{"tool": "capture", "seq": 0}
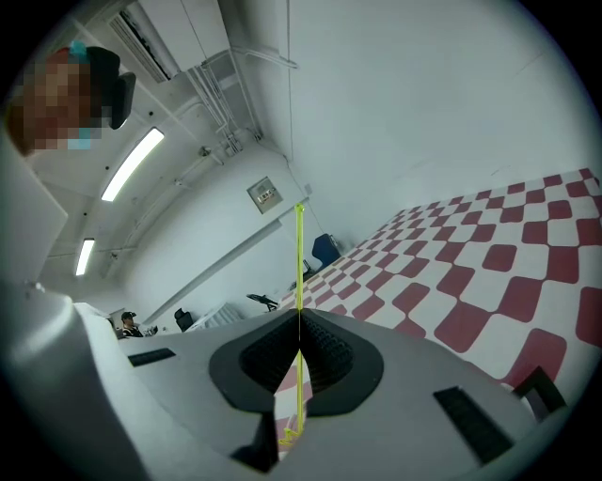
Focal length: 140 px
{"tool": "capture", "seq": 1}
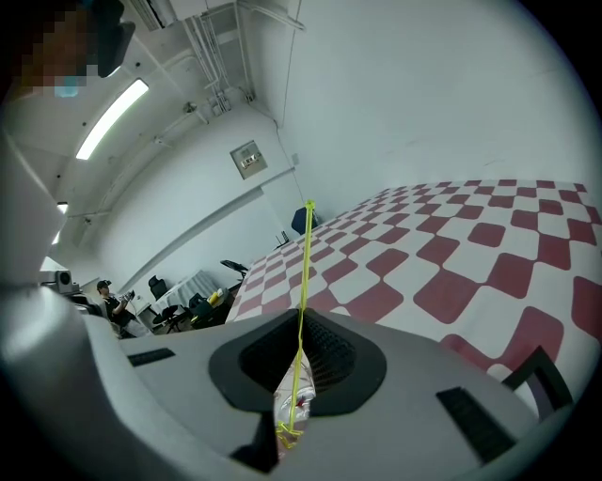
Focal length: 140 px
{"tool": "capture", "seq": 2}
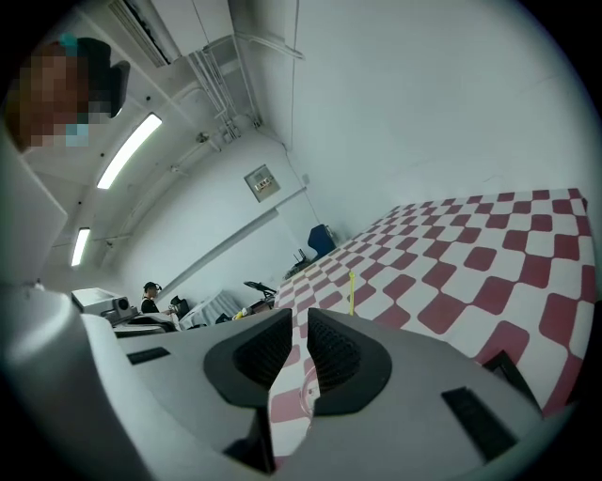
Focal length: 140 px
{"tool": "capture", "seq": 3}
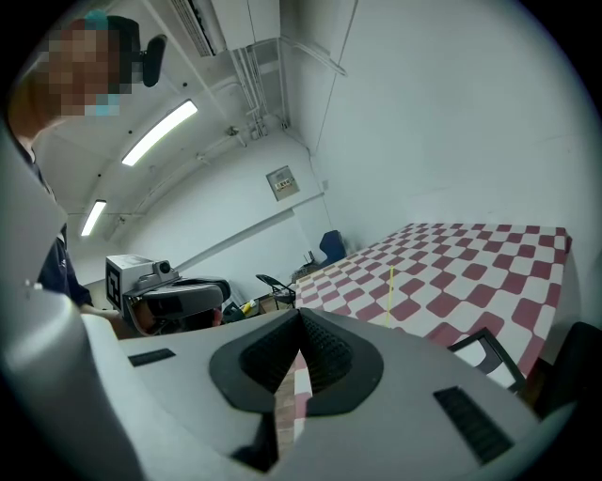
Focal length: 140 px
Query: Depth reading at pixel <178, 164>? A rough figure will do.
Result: roughly 2.1 meters
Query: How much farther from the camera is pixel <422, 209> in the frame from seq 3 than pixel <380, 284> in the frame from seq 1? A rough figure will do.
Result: 0.6 meters
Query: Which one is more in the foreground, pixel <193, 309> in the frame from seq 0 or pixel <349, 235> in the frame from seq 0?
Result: pixel <349, 235> in the frame from seq 0
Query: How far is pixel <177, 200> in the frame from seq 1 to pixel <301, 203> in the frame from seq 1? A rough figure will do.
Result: roughly 2.3 meters
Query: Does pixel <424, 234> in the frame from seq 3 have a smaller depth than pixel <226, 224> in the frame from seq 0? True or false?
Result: true
